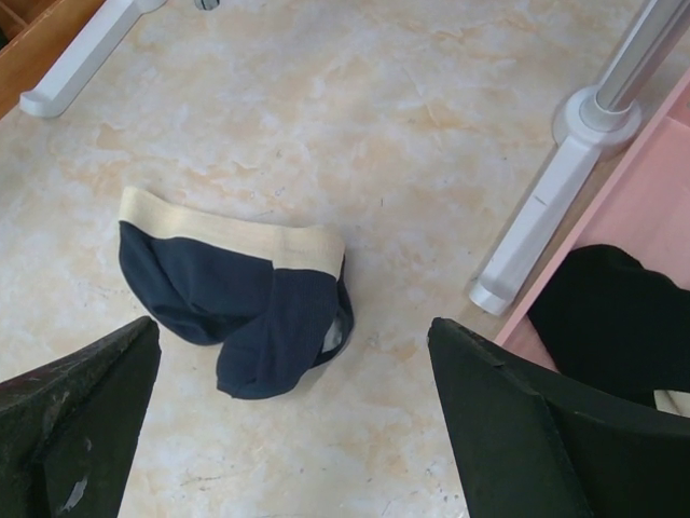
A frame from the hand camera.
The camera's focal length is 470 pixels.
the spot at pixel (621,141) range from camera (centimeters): 38
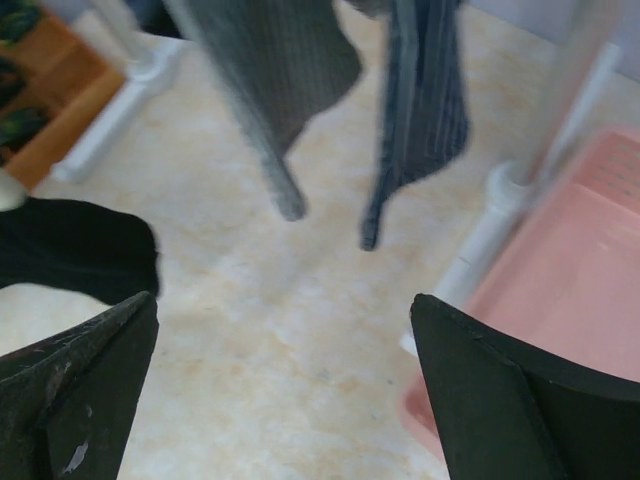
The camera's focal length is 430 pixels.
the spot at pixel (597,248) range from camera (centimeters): 40
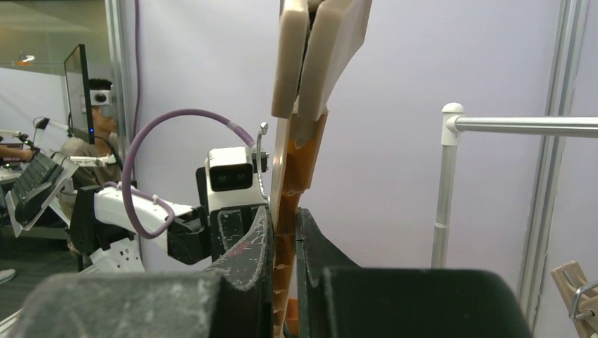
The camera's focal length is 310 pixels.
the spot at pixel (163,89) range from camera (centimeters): 78
